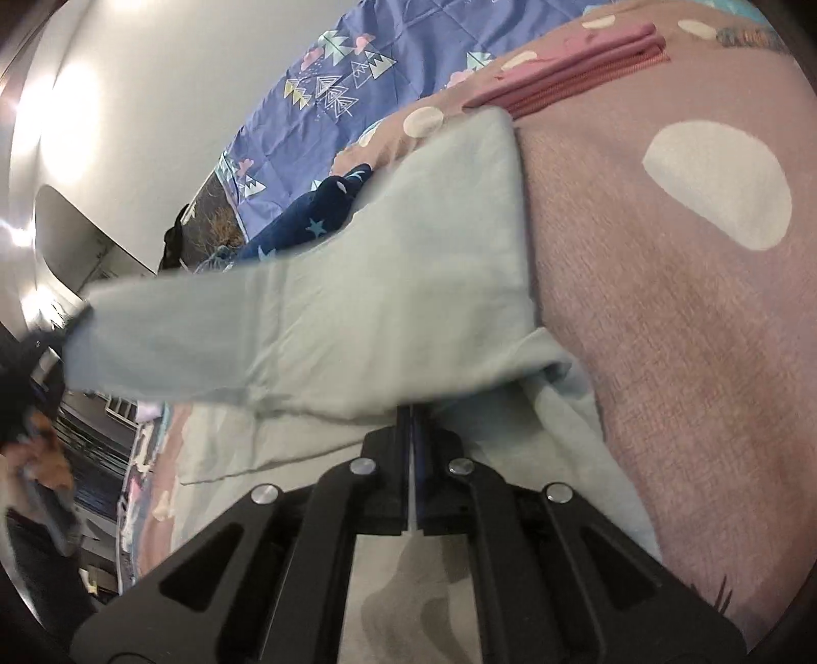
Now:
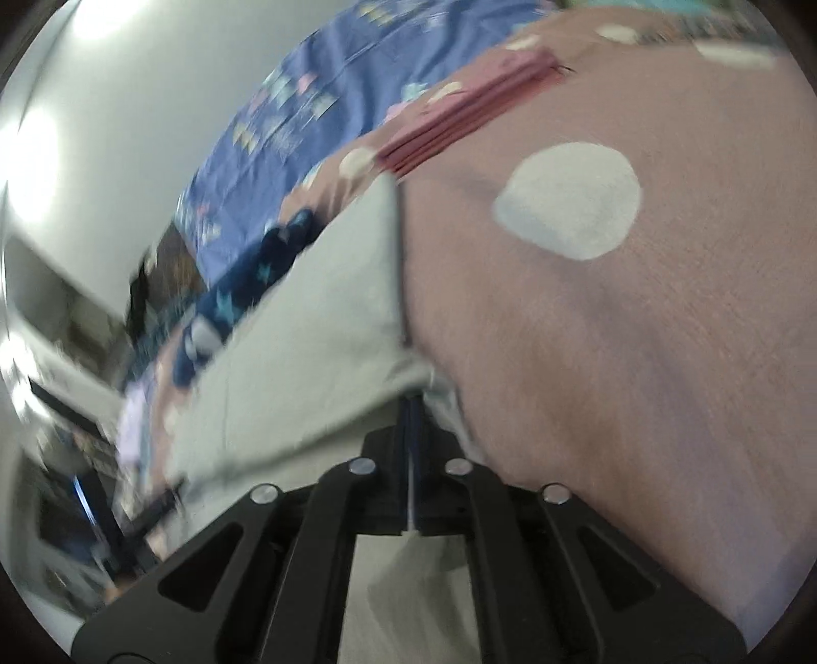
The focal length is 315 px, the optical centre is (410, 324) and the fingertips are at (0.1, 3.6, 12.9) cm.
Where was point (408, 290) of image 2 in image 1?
[538, 248]
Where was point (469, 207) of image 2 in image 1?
[613, 164]
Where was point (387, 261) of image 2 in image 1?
[514, 202]
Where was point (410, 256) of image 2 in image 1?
[537, 205]
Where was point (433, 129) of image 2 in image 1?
[528, 87]
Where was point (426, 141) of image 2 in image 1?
[520, 97]
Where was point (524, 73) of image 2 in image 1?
[631, 44]
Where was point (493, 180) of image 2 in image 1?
[630, 142]
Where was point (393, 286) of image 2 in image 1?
[521, 238]
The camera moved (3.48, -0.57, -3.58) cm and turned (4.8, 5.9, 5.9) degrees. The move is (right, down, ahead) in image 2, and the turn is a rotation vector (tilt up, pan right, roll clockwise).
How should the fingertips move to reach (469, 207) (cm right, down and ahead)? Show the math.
Match in image 1: (613, 164)
Lens distortion: too large to triangulate
Depth ≈ 14.9 cm
Right of the camera ≈ 3.0 cm
Down from the camera ≈ -5.9 cm
Offset = (right, down, depth) − fingertips = (3.0, -5.9, 14.9) − (0.1, 3.6, 12.9) = (2.9, -9.5, 2.0) cm
If I closed now, would that point be between the fingertips? no
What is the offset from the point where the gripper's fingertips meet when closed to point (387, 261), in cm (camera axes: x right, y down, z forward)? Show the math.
Match in image 1: (514, 202)
Lens distortion: small
Without the rotation = (514, 202) rotated by (-4.8, -5.9, -5.9) degrees = (466, 226)
Disparity in x = 466 − 387 = 79 px
Pixels from centre = 466 − 410 = 56 px
Depth = (focal length × move right − pixels from centre × move ahead) / disparity = (315 × 3.48 − 56 × (-3.58)) / 79 = (1096.2 − (-200.48)) / 79 = 1296.68 / 79 = 16.4 cm
Right of the camera = (x − centre x) × depth / focal length = (387 − 410) × 16.4 / 315 = -1.2 cm
Down from the camera = (y − centre y) × depth / focal length = (261 − 324) × 16.4 / 315 = -3.3 cm
Offset = (right, down, depth) − fingertips = (-1.2, -3.3, 16.4) − (0.1, 3.6, 12.9) = (-1.3, -6.9, 3.5) cm
If I closed now, would that point be between the fingertips? no
